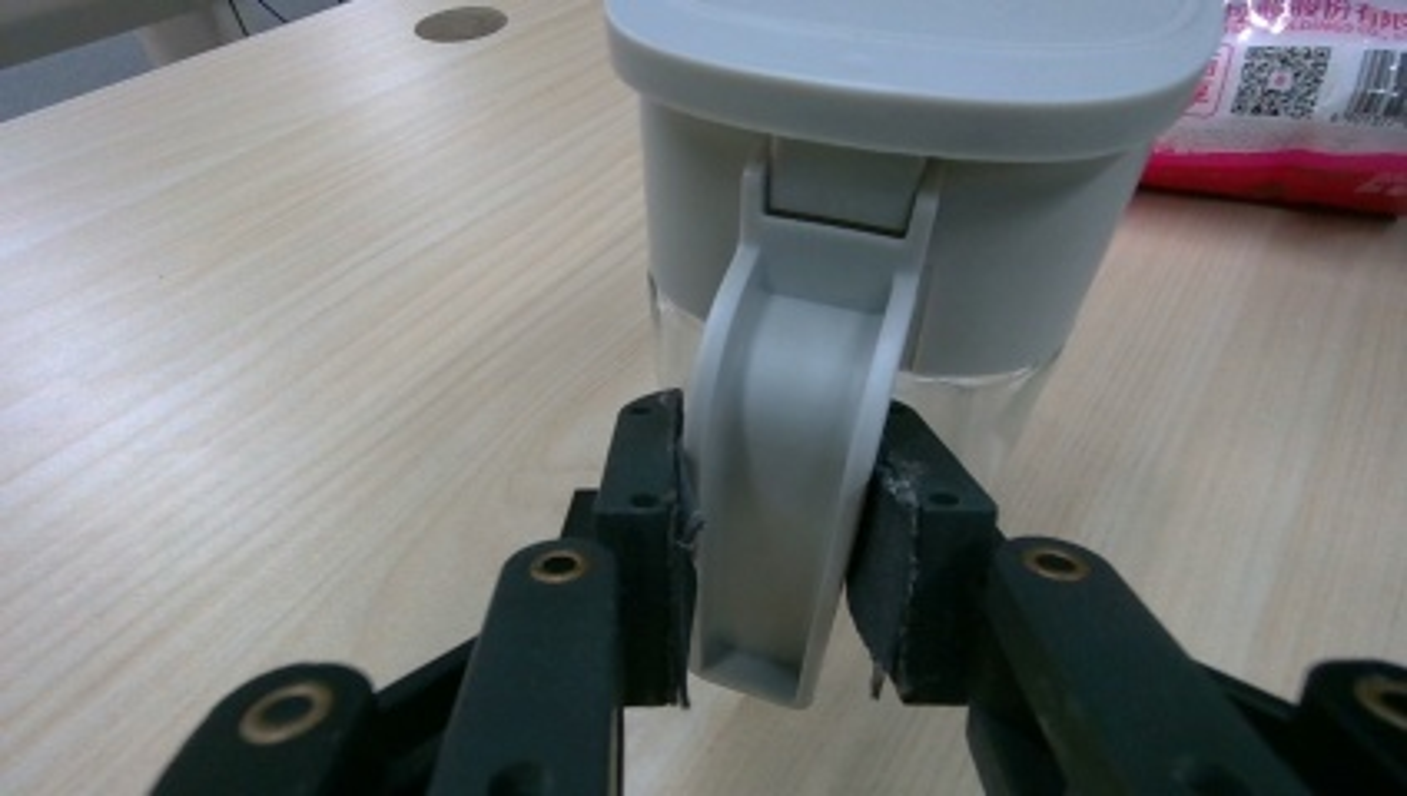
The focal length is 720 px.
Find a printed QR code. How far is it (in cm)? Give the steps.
Pixel: (1282, 71)
Edges: (1280, 48), (1280, 114)
Apparent size = 114 - 48 = 66 px
Physical size: about 2.1 cm
Depth = focal length * physical size / apparent size = 720 * 2.1 / 66 = 22.9 cm
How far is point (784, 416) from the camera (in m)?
0.084
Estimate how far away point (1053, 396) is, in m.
0.197
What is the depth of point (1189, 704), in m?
0.053
